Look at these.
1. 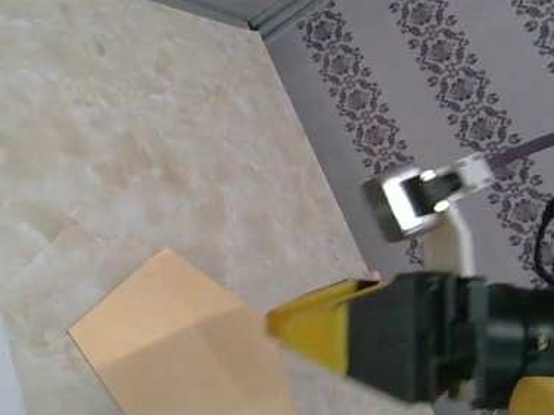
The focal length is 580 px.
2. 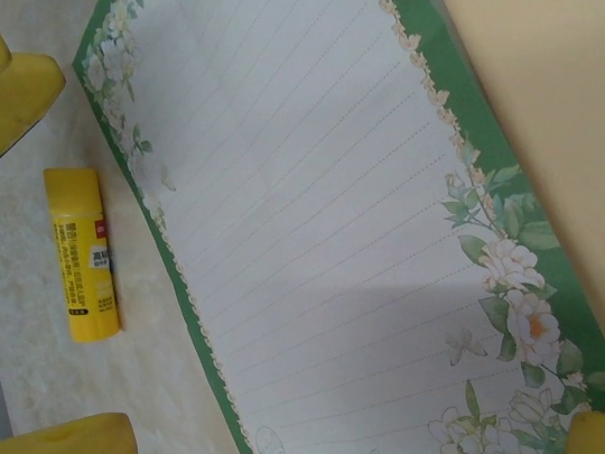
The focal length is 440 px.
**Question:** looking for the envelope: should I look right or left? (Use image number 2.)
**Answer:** right

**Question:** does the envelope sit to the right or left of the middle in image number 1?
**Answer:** left

